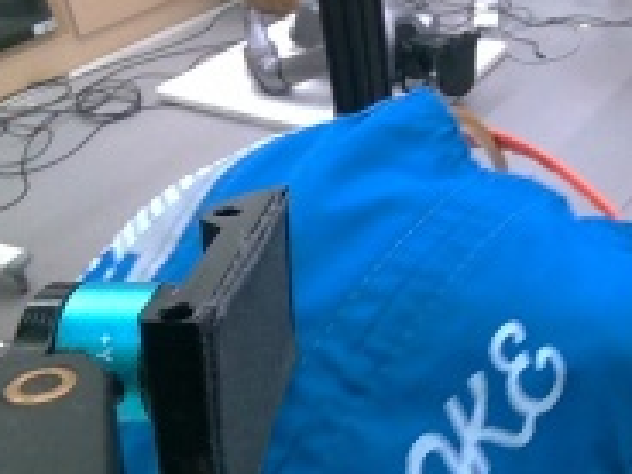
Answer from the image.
Q: Give the depth of the point at 22,166 relative to the camera. A rough figure will do. Tell me briefly.
A: 2.1 meters, roughly.
Q: Depth of the blue cap near 451,317 from the viewer? A rough figure will do. Tell me briefly.
A: It's roughly 0.1 meters from the lens.
Q: How far is the point at 94,15 from me, looking through this camera? A rough figure will do. Tell me briefly.
A: 2.7 meters, roughly.
Q: From where this photo was taken, how far away is the point at 262,66? A rough figure will do. Tell me briefly.
A: Its depth is about 2.2 meters.
Q: Now find how far the blue cap near 451,317 is from the point at 145,104. A rough figure will do. Tell me briefly.
A: About 2.3 meters.
Q: Does the point at 29,63 fall at a range of less than 1 meter from the camera?
A: no
Q: Of the two, the point at 613,60 and the point at 36,249, which one is farther back? Tell me briefly.
A: That's the point at 613,60.
Q: Tell me the distance from the viewpoint to the point at 145,104. A rough figure will do. Tell me briefly.
A: It's about 2.3 meters away.
